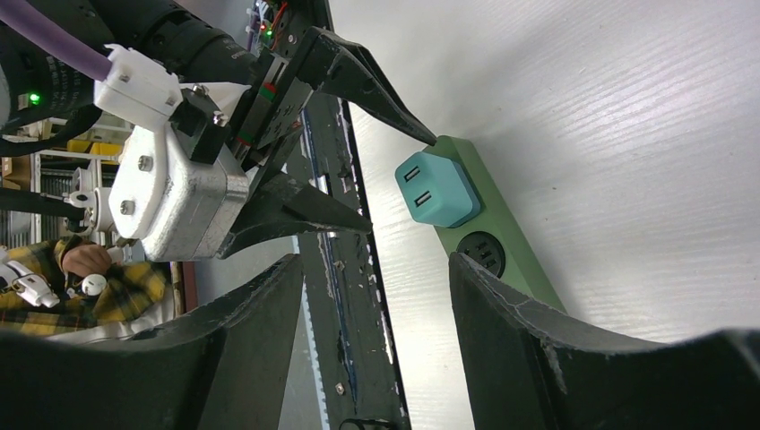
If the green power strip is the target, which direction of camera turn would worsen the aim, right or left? left
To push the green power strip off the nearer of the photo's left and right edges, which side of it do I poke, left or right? left
